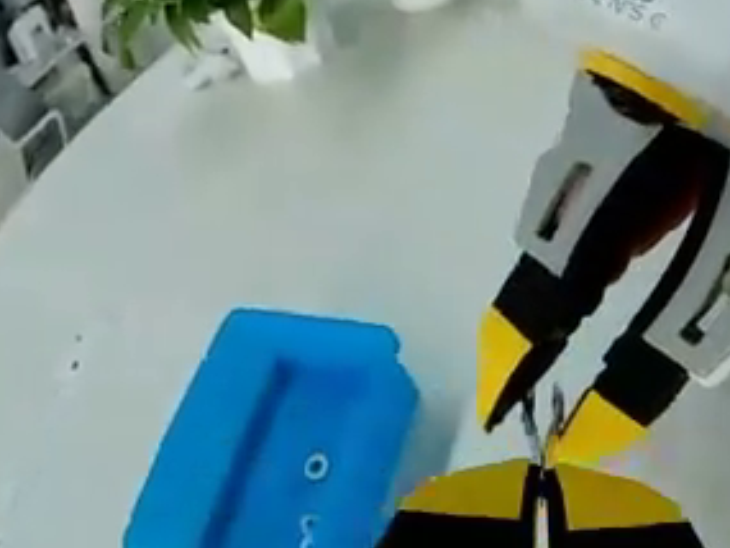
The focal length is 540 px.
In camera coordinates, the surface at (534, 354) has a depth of 17.2 centimetres.
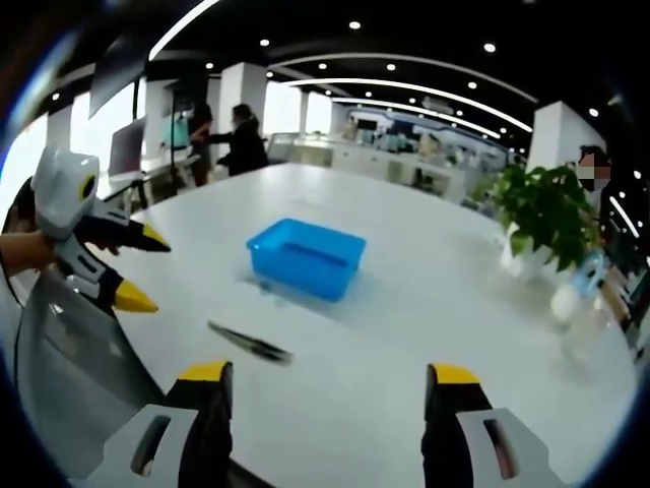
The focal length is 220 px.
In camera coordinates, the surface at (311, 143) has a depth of 286.0 centimetres.
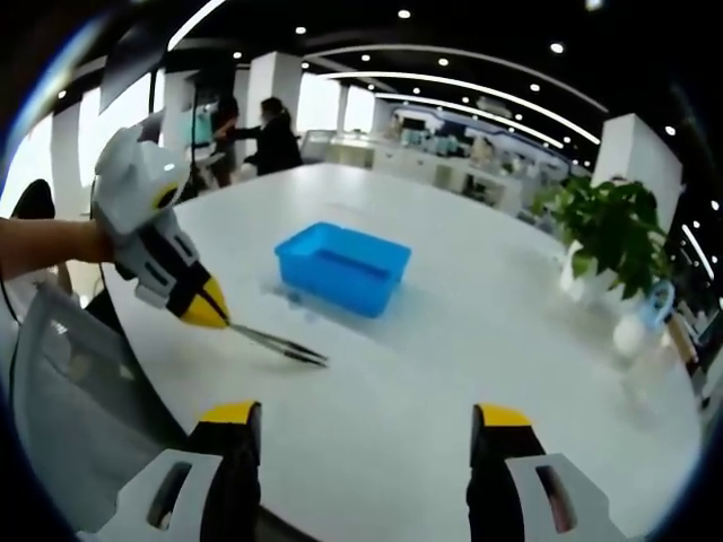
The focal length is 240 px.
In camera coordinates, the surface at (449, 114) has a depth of 366.7 centimetres.
